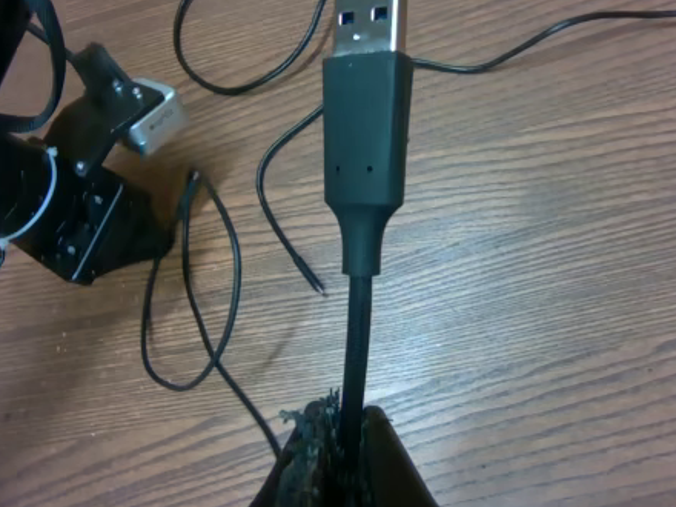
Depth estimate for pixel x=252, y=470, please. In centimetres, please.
I'd estimate 34.2 centimetres.
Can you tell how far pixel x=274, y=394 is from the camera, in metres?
It's about 0.352 metres away.
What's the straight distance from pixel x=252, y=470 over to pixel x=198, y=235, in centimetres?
roughly 17.7 centimetres
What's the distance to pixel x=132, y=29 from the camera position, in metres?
Pixel x=132, y=29 sits about 0.458 metres away.
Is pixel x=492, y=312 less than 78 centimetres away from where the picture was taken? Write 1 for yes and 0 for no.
1
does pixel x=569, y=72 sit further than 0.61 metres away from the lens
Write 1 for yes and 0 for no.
0
